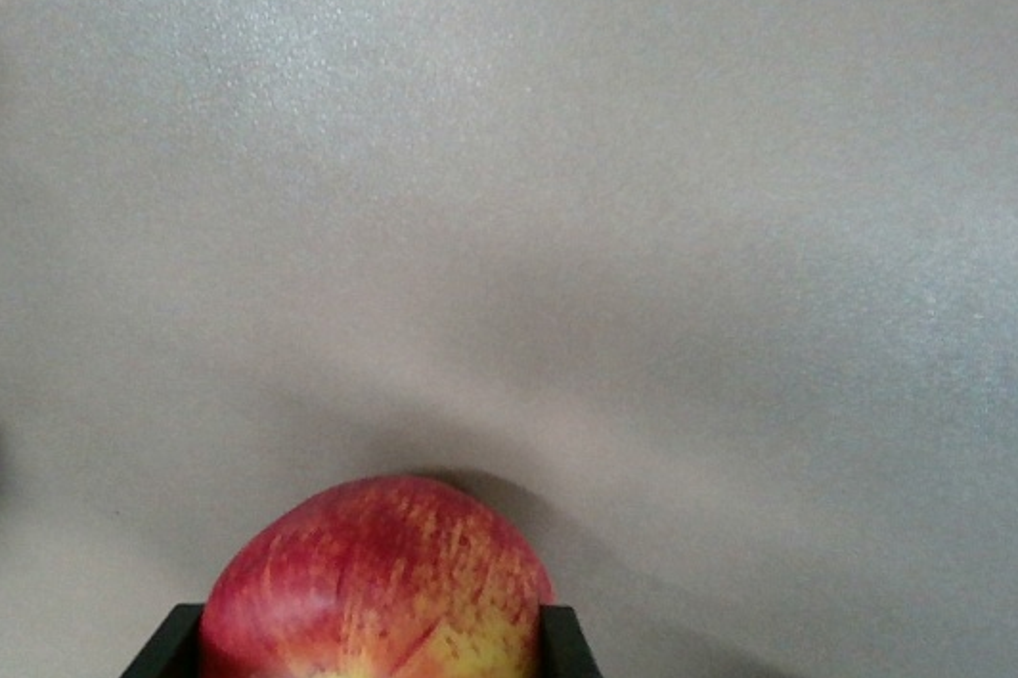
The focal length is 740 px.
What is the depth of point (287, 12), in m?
0.165
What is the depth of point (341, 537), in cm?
13.8
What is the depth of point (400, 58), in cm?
16.3
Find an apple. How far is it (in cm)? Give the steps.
Pixel: (368, 631)
Endpoints: (201, 654), (536, 654)
Apparent size = 536 − 201 = 335 px
Real size ≈ 6.3 cm
Distance from the camera = focal length × real size / apparent size = 740 × 6.3 / 335 = 13.9 cm
